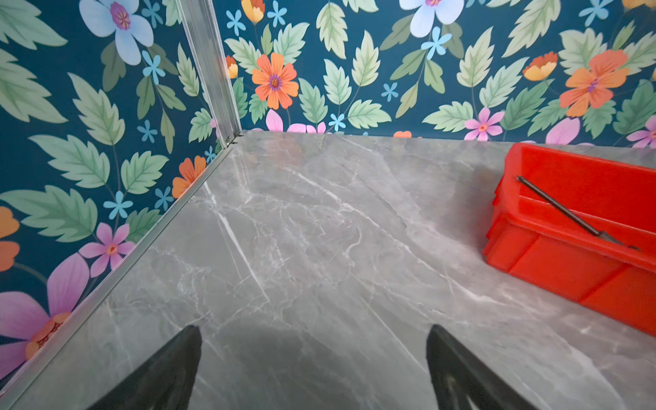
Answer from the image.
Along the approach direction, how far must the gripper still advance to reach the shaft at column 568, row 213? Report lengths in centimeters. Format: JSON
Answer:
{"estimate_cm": 10.7}
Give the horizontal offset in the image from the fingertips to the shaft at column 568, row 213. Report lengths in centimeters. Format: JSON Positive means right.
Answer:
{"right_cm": 21.1}
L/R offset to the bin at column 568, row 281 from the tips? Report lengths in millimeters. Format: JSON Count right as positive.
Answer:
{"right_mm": 194}
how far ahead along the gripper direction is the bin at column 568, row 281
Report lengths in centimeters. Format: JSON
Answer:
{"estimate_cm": 7.1}
